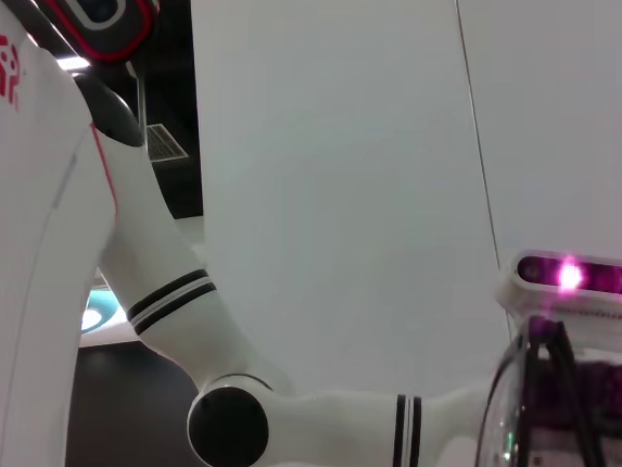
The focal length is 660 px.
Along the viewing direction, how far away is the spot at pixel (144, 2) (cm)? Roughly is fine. 34 cm
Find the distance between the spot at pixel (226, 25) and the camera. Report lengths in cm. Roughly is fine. 94 cm
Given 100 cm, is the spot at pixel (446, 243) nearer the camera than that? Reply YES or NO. YES
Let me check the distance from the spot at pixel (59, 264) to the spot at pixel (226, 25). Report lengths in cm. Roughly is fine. 68 cm
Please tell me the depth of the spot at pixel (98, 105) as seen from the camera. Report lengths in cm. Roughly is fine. 45 cm
